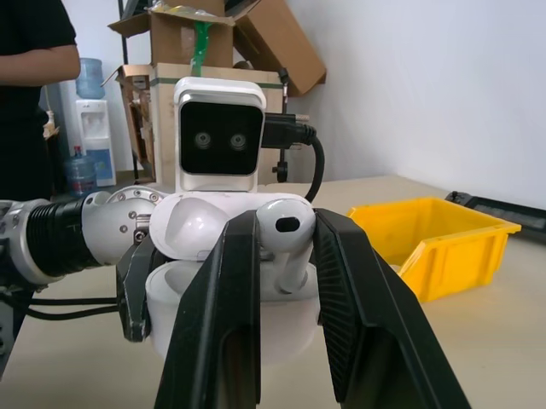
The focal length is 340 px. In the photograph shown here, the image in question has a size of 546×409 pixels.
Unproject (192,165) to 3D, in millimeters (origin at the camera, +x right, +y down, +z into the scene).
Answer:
(-37, -20, 165)

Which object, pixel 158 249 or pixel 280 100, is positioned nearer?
pixel 158 249

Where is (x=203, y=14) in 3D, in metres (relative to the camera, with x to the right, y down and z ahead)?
(-0.175, -0.519, 0.904)

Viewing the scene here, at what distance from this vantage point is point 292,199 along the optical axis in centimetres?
9.4

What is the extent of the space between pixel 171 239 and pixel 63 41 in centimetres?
97.9

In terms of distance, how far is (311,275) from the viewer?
0.110 metres

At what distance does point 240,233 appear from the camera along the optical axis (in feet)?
0.255

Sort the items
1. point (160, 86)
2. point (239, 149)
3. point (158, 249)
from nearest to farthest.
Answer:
point (158, 249)
point (239, 149)
point (160, 86)

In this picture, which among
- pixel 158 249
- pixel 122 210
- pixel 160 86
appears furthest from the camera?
pixel 160 86

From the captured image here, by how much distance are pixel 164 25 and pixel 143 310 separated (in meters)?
1.008

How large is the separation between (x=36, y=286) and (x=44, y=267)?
0.085ft

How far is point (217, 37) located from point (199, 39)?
0.102m

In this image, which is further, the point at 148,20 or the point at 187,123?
the point at 148,20

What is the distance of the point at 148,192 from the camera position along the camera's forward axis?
232mm

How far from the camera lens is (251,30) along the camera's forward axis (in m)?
0.980

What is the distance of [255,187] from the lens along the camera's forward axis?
0.184 metres

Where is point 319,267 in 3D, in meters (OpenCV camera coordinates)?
(0.013, 0.016, 0.085)

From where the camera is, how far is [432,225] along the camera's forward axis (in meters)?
0.479

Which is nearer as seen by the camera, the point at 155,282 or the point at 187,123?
the point at 155,282

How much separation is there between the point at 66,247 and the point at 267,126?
0.170 metres

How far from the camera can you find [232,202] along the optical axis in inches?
5.19

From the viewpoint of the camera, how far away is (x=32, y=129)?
0.897 meters
